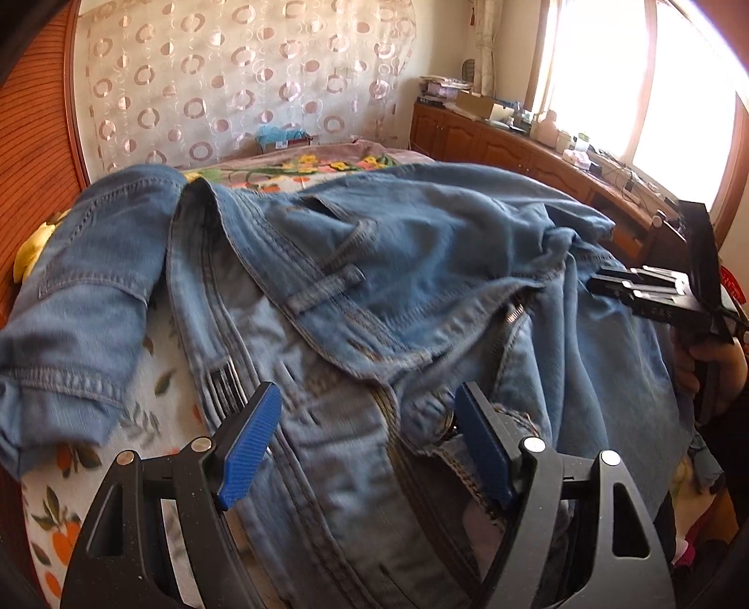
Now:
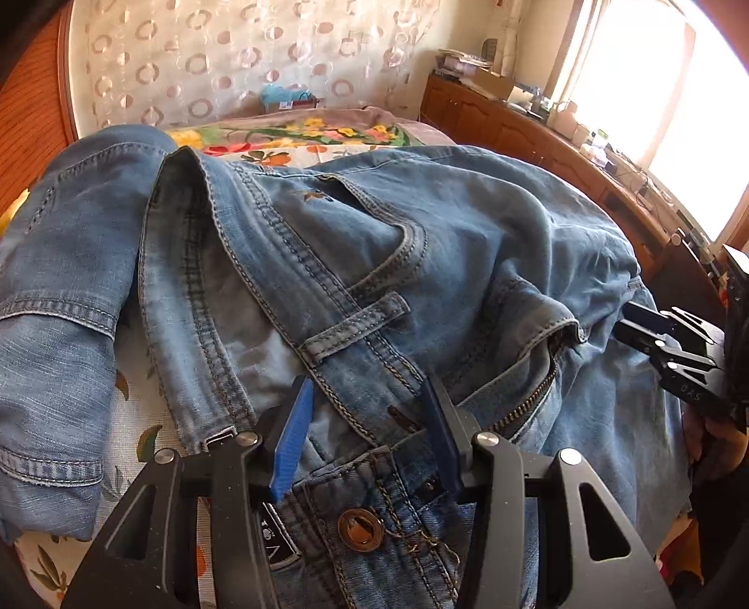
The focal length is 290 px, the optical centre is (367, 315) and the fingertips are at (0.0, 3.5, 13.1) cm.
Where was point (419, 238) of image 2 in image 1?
[371, 228]
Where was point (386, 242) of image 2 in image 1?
[346, 234]
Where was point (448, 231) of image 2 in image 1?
[398, 222]
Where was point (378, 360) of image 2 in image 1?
[340, 310]
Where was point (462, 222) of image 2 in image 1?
[413, 216]
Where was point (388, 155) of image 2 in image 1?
[358, 177]
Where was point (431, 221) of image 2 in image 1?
[385, 217]
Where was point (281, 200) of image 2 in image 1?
[270, 213]
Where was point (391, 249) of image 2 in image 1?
[349, 237]
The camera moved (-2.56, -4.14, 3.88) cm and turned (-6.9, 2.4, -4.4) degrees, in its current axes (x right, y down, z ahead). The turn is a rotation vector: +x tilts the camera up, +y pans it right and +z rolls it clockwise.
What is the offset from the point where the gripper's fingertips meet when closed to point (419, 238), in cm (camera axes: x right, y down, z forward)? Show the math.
In image 1: (371, 228)
Lens distortion: small
With the camera's turn undone = (371, 228) rotated by (6.9, -2.4, 4.4) degrees = (367, 188)
Parallax in x = 367 - 419 = -52 px
Pixels from centre = 367 - 367 = 0 px
Depth = (focal length * move right - pixels from centre * move ahead) / parallax = (290 * (-2.56) - 0 * 3.88) / (-52) = (-742.4 - 0) / (-52) = -742.4 / (-52) = 14.3 cm
Right of the camera = (x - centre x) * depth / focal length = (419 - 367) * 14.3 / 290 = 2.6 cm
Down from the camera = (y - centre y) * depth / focal length = (238 - 315) * 14.3 / 290 = -3.8 cm
Offset = (right, down, depth) - fingertips = (2.6, -3.8, 14.3) - (0.0, 3.5, 13.1) = (2.6, -7.3, 1.2) cm
Between the fingers? no
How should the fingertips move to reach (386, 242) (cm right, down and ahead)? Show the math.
In image 1: (346, 234)
Lens distortion: small
With the camera's turn undone = (346, 234) rotated by (6.9, -2.4, 4.4) degrees = (341, 193)
Parallax in y = 193 - 242 = -49 px
Pixels from centre = 193 - 315 = -122 px
Depth = (focal length * move down - pixels from centre * move ahead) / parallax = (290 * (-4.14) - (-122) * 3.88) / (-49) = (-1200.6 - (-473.36)) / (-49) = -727.24 / (-49) = 14.8 cm
Right of the camera = (x - centre x) * depth / focal length = (386 - 367) * 14.8 / 290 = 1.0 cm
Down from the camera = (y - centre y) * depth / focal length = (242 - 315) * 14.8 / 290 = -3.7 cm
Offset = (right, down, depth) - fingertips = (1.0, -3.7, 14.8) - (0.0, 3.5, 13.1) = (1.0, -7.2, 1.7) cm
Between the fingers? no
